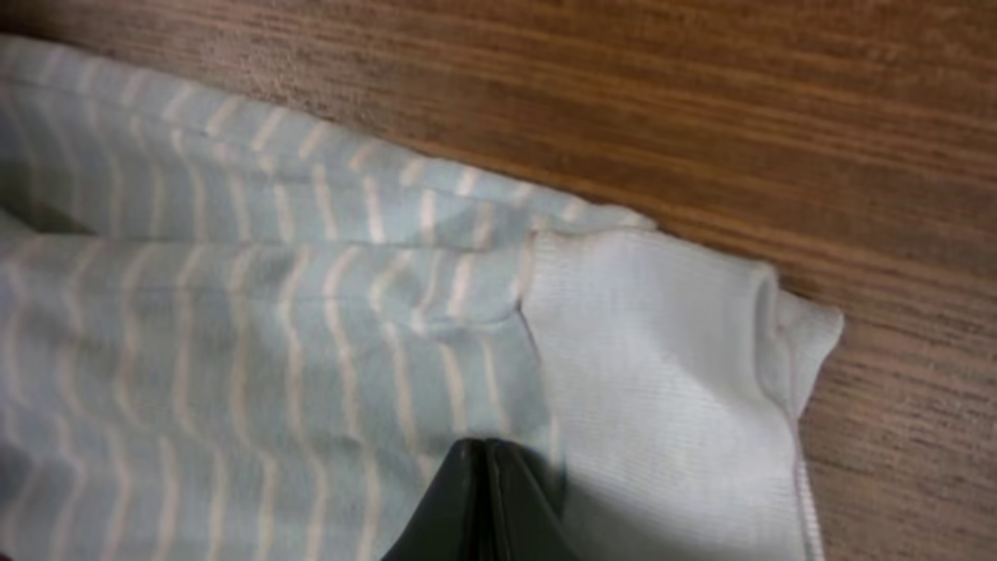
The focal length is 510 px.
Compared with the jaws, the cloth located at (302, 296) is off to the left.
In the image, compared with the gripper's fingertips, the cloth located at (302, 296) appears higher.
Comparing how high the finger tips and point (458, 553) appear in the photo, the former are higher.
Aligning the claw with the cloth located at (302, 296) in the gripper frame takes 3.6 centimeters to the left and 2.8 centimeters up.
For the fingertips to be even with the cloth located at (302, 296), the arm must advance 1.4 centimeters.
